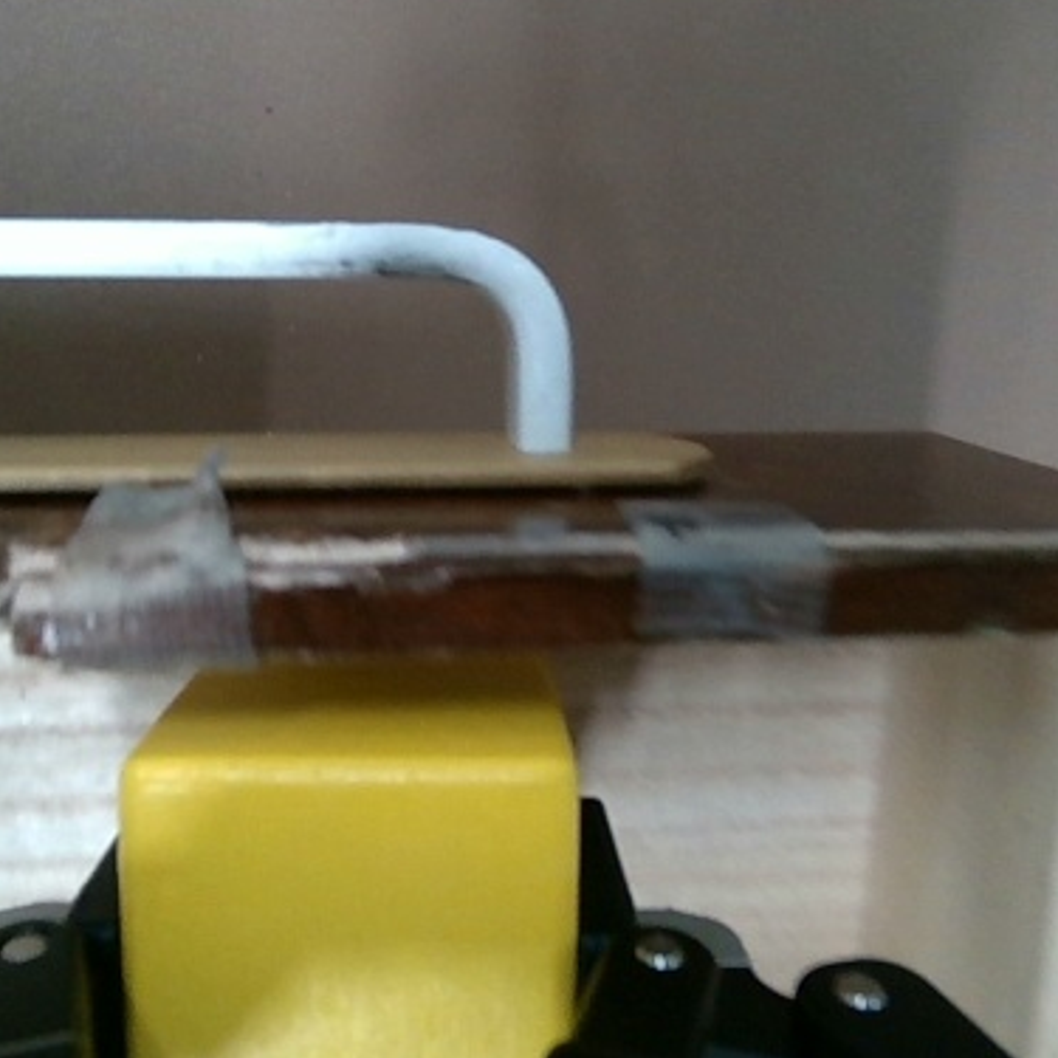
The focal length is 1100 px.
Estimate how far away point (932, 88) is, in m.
0.294
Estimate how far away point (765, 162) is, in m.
0.295
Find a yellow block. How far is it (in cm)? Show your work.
Location: (345, 856)
Endpoints: (122, 895), (574, 895)
Size in pixels = 574 − 122 = 452 px
Real size ≈ 5.1 cm
Depth = focal length × real size / size in pixels = 1100 × 5.1 / 452 = 12.4 cm
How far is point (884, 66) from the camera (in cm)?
29.1
